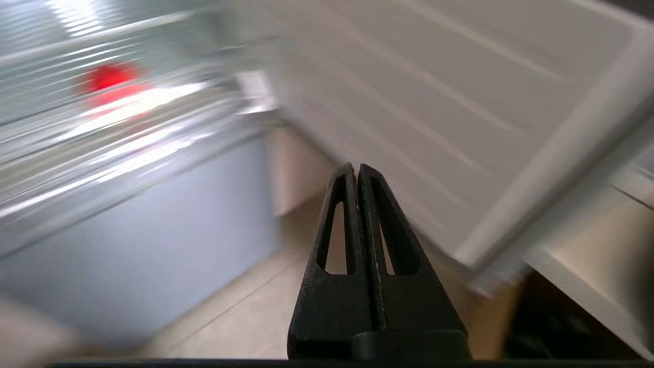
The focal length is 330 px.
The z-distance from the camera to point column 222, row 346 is 105.2 centimeters.
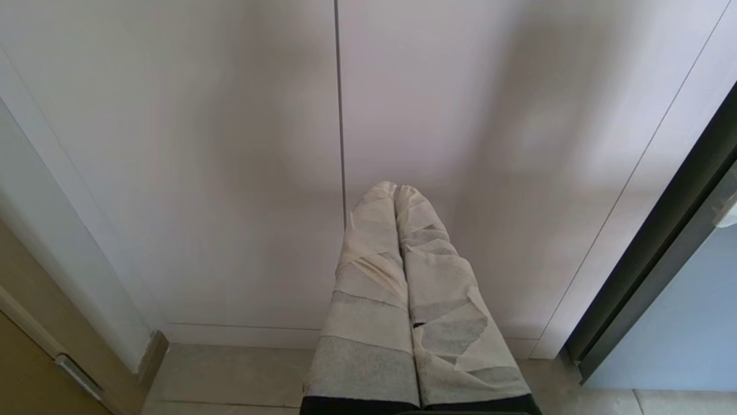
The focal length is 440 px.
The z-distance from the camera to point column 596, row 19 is 53.7 centimeters.
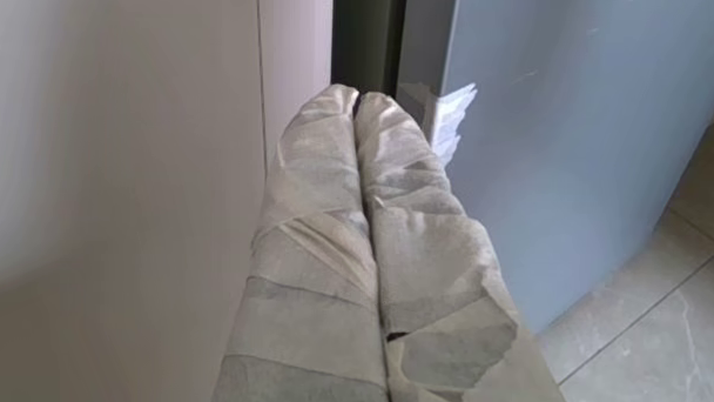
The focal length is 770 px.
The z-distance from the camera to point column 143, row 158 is 52.5 centimeters.
